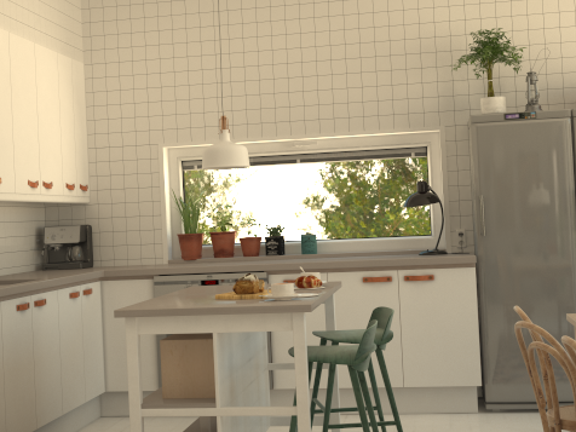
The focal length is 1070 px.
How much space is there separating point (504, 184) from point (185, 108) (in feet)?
7.11

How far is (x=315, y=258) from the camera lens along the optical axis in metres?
7.07

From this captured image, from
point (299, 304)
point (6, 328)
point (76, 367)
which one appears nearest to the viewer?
point (299, 304)

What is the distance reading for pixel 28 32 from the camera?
20.5 ft

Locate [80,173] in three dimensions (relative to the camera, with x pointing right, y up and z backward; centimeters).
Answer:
(-139, 28, -708)

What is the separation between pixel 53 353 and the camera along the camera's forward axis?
5.80m

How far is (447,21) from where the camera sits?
6956 millimetres

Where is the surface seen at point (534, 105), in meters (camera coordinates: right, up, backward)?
(1.46, 0.66, -6.51)

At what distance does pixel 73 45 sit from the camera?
7.08 meters

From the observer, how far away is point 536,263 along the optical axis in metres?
6.38

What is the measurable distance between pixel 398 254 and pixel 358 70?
4.01 ft

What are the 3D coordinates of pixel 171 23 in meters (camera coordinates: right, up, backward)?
(-0.79, 1.30, -7.19)

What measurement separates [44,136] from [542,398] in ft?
12.3

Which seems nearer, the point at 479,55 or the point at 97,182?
the point at 479,55

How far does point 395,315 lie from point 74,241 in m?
2.17

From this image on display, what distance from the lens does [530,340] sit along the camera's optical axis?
20.9 feet

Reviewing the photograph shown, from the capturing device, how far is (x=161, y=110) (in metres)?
7.20

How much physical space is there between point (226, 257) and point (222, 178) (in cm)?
56

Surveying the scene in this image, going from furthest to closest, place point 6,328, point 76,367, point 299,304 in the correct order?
point 76,367 → point 6,328 → point 299,304

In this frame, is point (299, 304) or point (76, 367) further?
point (76, 367)

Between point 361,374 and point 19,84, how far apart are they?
2.74 m

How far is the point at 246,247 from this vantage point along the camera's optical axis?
712cm

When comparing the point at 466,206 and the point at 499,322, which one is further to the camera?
the point at 466,206
